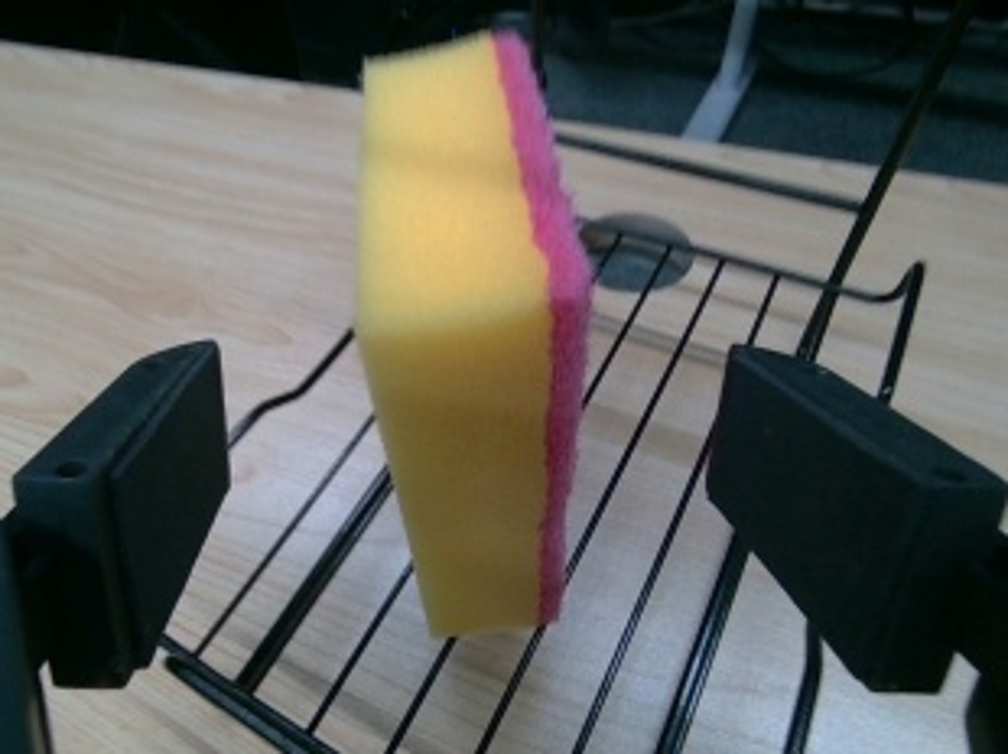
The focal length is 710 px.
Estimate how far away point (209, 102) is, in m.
0.421
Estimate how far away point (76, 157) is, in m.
0.401
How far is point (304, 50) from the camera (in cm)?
155.9
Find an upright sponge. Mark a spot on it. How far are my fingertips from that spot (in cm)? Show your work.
Where the fingertips would meet: pixel (467, 404), depth ~ 11.2 cm
Upright sponge: pixel (463, 329), depth ~ 8.8 cm
Ahead = object depth - fingertip depth = 8.8 - 11.2 = -2.4 cm
Right of the fingertips ~ -0.2 cm
Down from the fingertips ~ -1.1 cm
Straight-line distance = sqrt(ahead**2 + right**2 + down**2) = sqrt((-2.4)**2 + (-0.2)**2 + (-1.1)**2) = 2.6 cm
